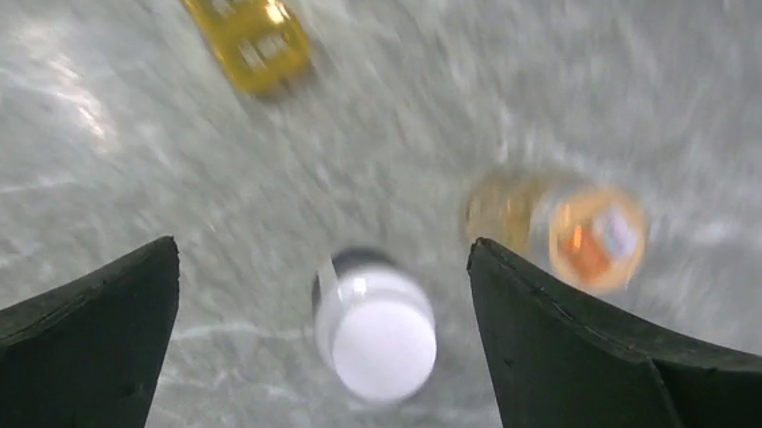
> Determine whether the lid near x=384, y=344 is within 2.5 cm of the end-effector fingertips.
No
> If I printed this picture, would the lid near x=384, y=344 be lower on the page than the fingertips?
Yes
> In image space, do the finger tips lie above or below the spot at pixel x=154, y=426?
Above
